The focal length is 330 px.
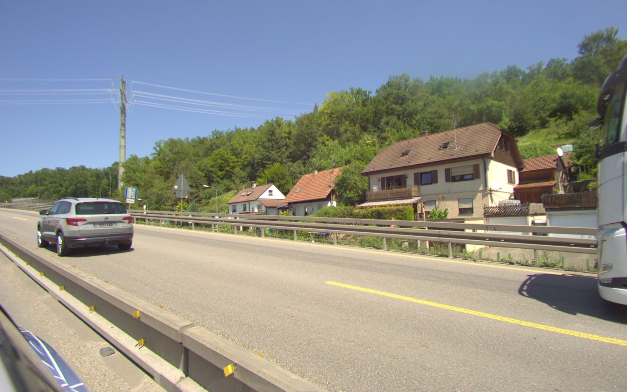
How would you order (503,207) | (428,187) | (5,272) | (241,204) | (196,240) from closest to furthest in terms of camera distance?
(5,272) < (196,240) < (503,207) < (428,187) < (241,204)

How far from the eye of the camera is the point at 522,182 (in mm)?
32673

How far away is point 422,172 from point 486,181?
19.0ft

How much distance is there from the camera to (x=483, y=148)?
27615 mm

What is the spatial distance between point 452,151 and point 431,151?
7.84 ft

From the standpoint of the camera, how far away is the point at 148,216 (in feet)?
28.4

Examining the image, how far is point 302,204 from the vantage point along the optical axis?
1822 inches

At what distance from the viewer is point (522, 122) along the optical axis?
197 feet

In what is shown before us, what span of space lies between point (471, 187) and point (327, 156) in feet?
106

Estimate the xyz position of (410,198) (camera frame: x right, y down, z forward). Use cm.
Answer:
(944, 36, 3008)

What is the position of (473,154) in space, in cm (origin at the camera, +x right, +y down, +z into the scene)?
(1388, -332, 2745)

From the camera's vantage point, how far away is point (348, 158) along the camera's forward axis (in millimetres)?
55719

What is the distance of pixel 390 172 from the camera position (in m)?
33.4

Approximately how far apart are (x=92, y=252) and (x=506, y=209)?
25983mm

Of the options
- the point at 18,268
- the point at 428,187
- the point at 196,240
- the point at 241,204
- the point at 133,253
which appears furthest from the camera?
the point at 241,204

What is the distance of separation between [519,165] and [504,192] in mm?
5862

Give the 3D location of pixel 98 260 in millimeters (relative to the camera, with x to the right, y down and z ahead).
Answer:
(-5398, 1629, 8355)

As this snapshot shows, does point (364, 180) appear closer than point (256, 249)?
No

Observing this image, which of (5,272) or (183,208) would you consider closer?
(5,272)

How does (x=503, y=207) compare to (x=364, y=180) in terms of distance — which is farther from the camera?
(x=364, y=180)

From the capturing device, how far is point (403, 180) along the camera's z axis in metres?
32.3

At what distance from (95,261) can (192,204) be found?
52196 mm

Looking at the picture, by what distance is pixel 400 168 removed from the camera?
32.0 m
